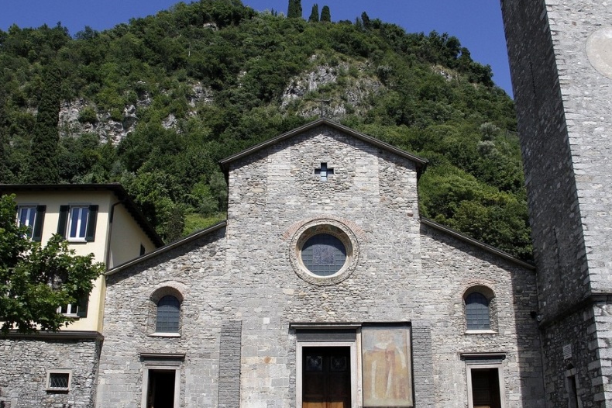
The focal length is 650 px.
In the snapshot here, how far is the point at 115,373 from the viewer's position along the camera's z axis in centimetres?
1950

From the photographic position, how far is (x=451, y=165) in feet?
213

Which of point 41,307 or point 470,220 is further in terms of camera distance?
point 470,220

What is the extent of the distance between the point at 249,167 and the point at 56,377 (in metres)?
8.84

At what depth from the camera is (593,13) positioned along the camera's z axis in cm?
1965

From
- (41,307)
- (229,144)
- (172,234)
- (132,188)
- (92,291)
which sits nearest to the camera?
(41,307)

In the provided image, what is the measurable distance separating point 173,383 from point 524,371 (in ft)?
36.2

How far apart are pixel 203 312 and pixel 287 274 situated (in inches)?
114

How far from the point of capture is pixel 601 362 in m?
15.8

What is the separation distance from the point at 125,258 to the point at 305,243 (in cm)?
675

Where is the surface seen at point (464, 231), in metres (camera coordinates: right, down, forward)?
(11.55, 2.01, 47.18)

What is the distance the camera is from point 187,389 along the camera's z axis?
760 inches

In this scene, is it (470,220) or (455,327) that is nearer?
(455,327)

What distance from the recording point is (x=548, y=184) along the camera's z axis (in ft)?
64.0

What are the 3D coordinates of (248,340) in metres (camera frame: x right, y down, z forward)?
(-1.76, 4.16, 19.56)

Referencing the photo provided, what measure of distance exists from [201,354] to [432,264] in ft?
25.6

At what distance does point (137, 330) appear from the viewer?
20.0 meters

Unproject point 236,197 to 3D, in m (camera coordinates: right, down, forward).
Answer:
(-2.30, -0.21, 21.44)

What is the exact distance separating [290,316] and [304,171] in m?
4.91

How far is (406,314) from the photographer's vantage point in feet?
65.3

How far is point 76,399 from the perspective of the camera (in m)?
18.9

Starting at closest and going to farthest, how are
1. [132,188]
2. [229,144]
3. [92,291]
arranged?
1. [92,291]
2. [132,188]
3. [229,144]
